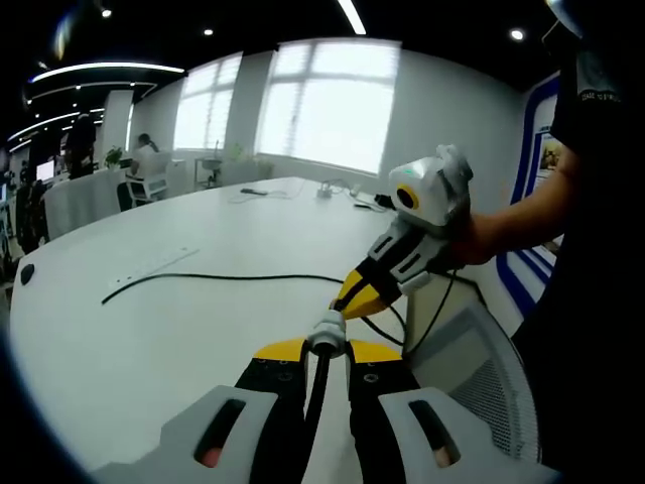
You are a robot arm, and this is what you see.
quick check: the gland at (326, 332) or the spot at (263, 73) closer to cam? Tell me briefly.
Closer: the gland at (326, 332)

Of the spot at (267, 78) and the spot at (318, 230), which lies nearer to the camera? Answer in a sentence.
That would be the spot at (318, 230).

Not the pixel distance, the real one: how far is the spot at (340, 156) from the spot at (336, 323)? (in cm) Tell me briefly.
~256 cm

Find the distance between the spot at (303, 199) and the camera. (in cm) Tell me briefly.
Roughly 130 cm from the viewpoint.

